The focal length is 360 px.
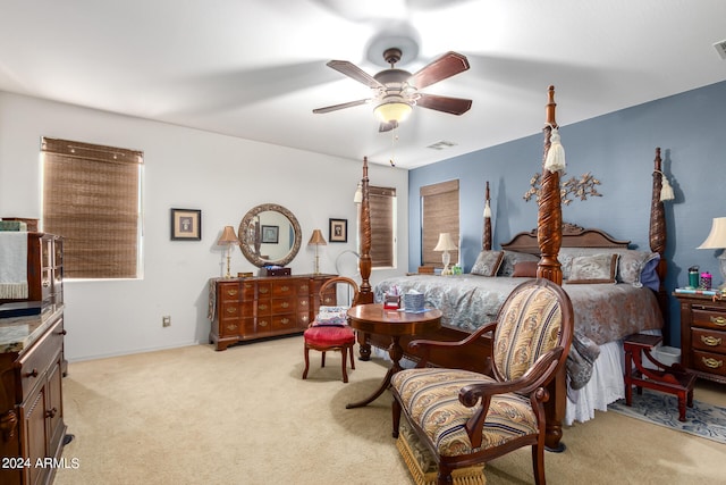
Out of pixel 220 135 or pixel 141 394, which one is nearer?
pixel 141 394

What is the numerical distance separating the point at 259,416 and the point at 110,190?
10.4ft

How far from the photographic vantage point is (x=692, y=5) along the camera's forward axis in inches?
87.6

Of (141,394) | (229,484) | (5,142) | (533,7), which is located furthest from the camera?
(5,142)

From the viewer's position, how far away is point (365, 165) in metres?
3.81

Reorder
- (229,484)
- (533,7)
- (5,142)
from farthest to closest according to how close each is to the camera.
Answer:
1. (5,142)
2. (533,7)
3. (229,484)

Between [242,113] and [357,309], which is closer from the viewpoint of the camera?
[357,309]

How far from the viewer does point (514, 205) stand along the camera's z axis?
508 cm

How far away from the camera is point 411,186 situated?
22.3 feet

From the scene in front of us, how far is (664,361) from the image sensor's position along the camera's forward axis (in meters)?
3.42

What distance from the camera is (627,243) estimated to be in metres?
3.88

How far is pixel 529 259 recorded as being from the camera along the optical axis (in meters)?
4.54

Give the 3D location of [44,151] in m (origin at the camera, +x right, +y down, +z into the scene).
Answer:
(-3.27, -0.93, 3.68)

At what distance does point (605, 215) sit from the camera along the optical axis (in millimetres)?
4109

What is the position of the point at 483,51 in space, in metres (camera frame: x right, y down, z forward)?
(0.92, -1.46, 2.74)

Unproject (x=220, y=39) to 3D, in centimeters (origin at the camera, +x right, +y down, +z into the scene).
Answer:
(-103, -147, 258)

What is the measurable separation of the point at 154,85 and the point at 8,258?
81.8 inches

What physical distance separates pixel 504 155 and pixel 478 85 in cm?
213

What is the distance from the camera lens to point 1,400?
1281 mm

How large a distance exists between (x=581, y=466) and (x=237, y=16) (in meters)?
3.42

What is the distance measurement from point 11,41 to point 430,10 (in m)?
3.00

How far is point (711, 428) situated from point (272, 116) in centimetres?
464

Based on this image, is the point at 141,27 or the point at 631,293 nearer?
the point at 141,27
